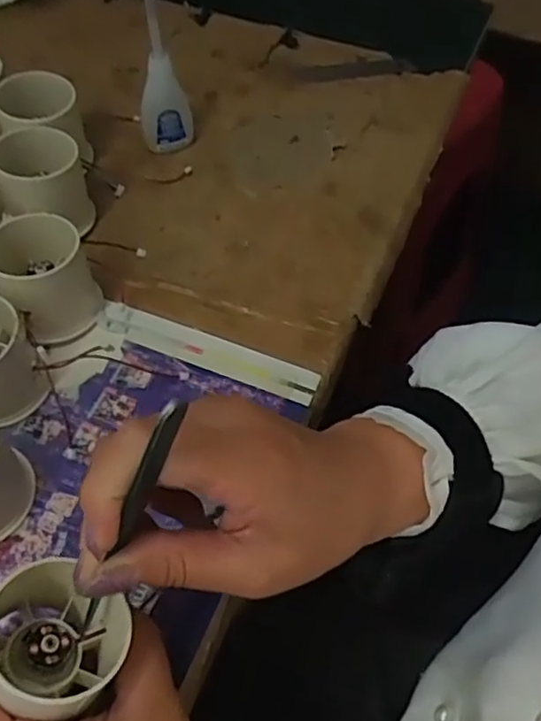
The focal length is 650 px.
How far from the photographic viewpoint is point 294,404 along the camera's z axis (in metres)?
0.351

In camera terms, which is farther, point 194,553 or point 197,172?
point 197,172

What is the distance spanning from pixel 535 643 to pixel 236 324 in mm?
225

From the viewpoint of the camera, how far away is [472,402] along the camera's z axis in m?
0.290

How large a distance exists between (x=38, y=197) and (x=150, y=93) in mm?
110

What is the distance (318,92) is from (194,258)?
0.607ft

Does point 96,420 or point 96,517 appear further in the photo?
point 96,420

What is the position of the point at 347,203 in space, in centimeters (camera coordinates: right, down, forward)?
(5.1, -10.4, 43.1)

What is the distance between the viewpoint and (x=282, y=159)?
45.9 centimetres

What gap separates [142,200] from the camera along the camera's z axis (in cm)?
43.7

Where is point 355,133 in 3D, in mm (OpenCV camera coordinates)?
(61, -164, 469)

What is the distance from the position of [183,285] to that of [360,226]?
12.2 centimetres

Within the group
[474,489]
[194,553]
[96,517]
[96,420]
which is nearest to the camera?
[96,517]

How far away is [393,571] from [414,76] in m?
0.380

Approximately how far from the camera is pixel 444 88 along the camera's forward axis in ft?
1.633

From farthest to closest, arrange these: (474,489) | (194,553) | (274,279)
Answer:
(274,279) → (474,489) → (194,553)

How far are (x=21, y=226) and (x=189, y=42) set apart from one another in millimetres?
262

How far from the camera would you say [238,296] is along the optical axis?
38.9cm

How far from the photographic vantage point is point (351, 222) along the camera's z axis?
16.66 inches

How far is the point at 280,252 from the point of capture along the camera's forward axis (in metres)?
0.409

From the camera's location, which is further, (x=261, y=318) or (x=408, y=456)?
(x=261, y=318)

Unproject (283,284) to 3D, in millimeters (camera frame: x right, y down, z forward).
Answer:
(8, -46, 394)

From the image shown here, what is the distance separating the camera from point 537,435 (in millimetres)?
283
